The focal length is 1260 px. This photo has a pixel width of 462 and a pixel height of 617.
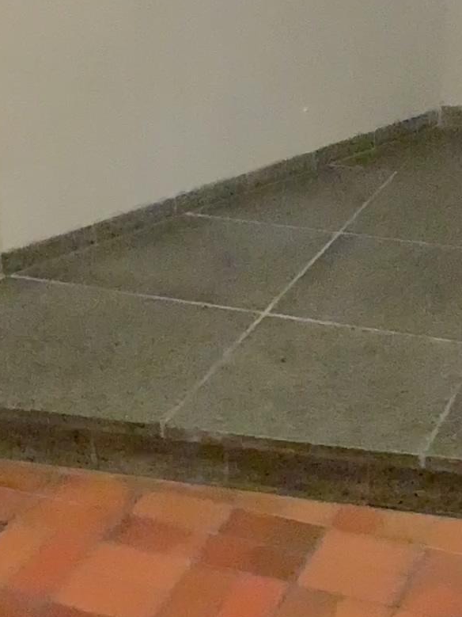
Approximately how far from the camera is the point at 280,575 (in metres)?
2.40

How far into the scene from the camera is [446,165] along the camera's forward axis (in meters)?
4.14

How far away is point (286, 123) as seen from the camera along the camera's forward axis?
13.2ft

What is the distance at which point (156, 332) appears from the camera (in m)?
3.05

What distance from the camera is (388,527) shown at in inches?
99.1

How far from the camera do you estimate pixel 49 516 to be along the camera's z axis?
260cm

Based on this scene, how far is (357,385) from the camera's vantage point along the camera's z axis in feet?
9.11

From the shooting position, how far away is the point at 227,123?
12.6ft

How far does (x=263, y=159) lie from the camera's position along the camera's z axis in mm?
3987
